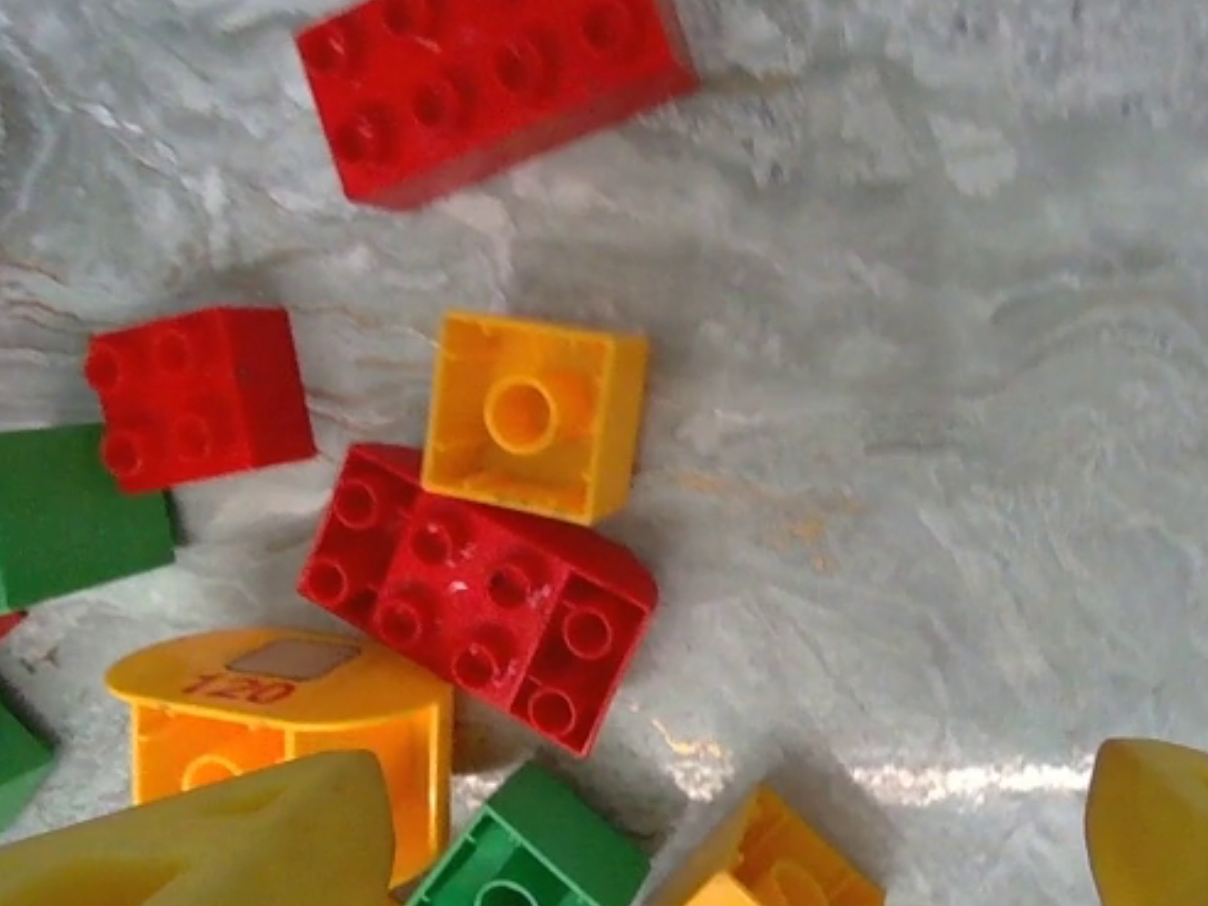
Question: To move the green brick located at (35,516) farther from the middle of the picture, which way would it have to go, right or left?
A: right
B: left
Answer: B

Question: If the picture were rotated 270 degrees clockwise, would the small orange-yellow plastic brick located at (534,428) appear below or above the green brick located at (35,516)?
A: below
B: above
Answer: B

